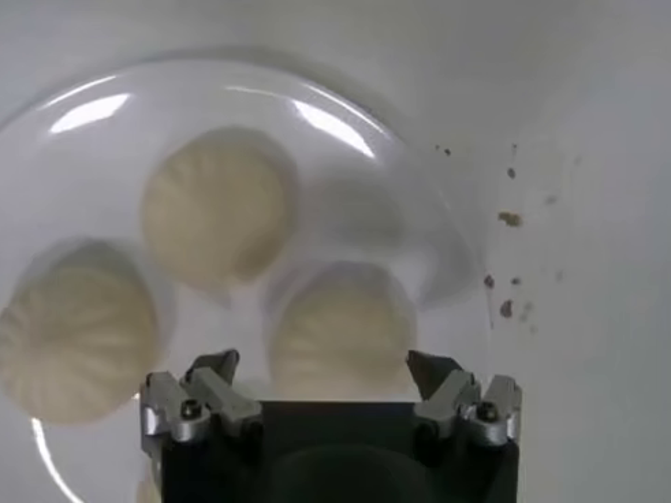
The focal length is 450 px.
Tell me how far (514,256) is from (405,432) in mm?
169

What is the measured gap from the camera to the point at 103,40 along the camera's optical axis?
0.816ft

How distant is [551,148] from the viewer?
28.9 cm

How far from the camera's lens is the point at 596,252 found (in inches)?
11.42

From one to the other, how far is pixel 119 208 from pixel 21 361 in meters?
0.096

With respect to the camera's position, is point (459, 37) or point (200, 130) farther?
point (459, 37)

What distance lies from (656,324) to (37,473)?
1.232 ft

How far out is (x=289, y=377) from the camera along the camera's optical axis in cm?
26.8

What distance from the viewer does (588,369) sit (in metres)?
0.286

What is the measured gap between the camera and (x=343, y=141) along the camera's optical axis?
257 mm

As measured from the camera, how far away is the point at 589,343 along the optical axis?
287mm

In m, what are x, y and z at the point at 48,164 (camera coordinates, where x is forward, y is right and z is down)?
(0.230, -0.155, -0.047)

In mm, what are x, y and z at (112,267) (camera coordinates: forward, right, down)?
(240, -124, 9)

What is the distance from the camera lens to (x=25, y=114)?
0.240m

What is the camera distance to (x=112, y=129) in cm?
23.6

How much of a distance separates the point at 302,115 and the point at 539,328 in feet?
0.628

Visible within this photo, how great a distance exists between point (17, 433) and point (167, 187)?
0.516 feet

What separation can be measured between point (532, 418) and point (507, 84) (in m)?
0.206

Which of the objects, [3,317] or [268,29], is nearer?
[3,317]

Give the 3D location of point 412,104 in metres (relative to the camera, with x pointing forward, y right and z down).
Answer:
(0.276, 0.046, -0.089)

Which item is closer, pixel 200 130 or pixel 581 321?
pixel 200 130
